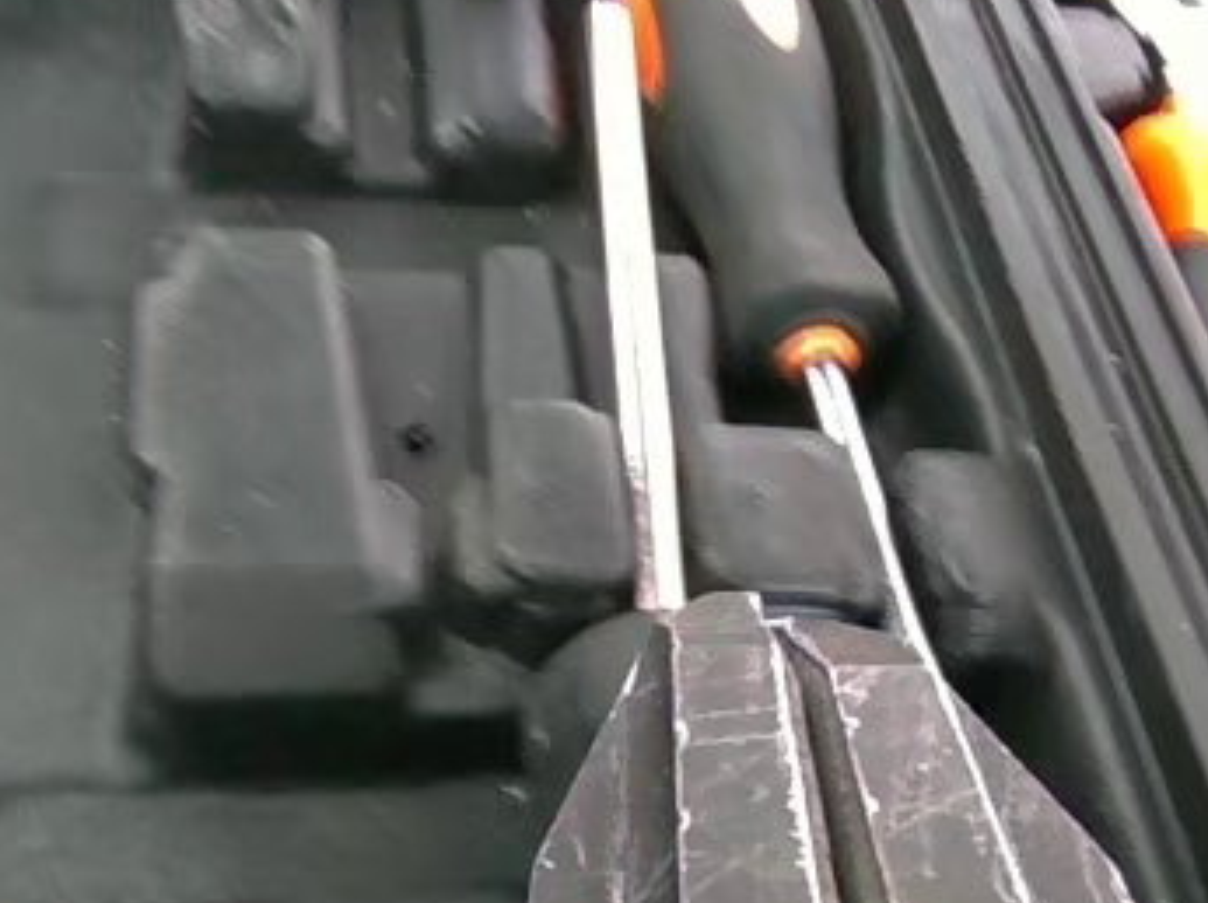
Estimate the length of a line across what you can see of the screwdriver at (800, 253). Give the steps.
Actual size ≈ 1.8 cm
Opposite edges: (711, 280), (859, 236)
Apparent size = √((859 − 711)² + (280 − 236)²) = 154 px
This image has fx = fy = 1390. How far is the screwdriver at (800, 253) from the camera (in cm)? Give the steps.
Distance from the camera = focal length × actual size ÷ apparent size = 1390 × 1.8 ÷ 154 = 16.2 cm
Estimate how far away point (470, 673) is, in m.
0.125
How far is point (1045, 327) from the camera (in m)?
0.147
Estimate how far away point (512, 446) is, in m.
0.133
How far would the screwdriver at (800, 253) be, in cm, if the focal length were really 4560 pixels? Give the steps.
Distance from the camera = focal length × actual size ÷ apparent size = 4560 × 1.8 ÷ 154 = 53.3 cm
